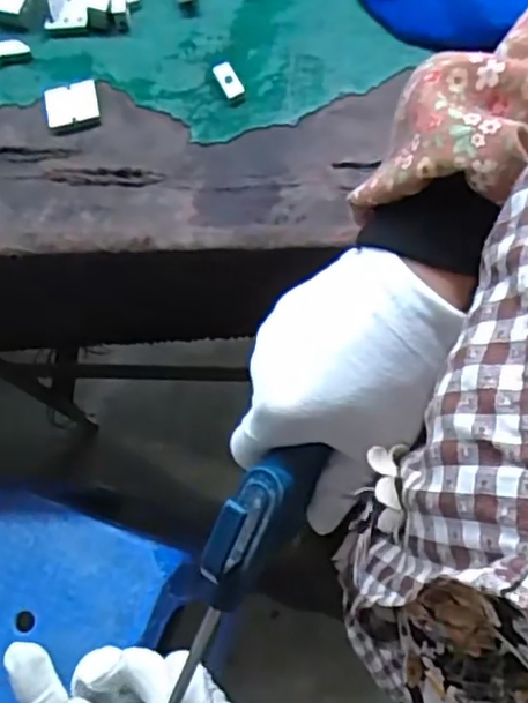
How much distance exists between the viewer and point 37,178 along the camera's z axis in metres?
0.634

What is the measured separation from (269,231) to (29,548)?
1.608 feet

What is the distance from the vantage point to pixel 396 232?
0.937 feet

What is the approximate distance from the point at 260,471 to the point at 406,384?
0.070m

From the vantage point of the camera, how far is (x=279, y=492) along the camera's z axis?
0.295 meters

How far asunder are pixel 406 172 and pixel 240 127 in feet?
1.290

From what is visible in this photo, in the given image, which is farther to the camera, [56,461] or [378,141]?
[56,461]

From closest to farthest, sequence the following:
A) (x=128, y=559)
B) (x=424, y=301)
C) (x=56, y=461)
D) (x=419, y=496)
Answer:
(x=419, y=496) → (x=424, y=301) → (x=128, y=559) → (x=56, y=461)

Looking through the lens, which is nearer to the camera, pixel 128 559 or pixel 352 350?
pixel 352 350

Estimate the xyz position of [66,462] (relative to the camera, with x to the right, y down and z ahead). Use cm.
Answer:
(-35.2, 19.8, 129.4)

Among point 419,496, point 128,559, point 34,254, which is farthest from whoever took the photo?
point 128,559

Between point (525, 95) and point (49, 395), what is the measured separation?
3.328ft

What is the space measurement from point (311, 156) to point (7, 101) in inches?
11.24

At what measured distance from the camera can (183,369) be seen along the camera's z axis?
115.0cm

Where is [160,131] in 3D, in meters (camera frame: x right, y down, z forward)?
(-0.091, -0.193, 0.644)

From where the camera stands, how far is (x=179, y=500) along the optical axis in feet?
4.167

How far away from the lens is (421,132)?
0.880ft

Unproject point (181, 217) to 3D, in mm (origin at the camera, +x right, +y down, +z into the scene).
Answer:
(-68, -111, 609)

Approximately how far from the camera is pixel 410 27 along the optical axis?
64.1 centimetres

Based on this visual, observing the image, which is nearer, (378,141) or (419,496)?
(419,496)

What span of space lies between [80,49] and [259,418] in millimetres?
515

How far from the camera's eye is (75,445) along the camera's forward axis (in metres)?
1.301

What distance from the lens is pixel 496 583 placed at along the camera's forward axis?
176mm
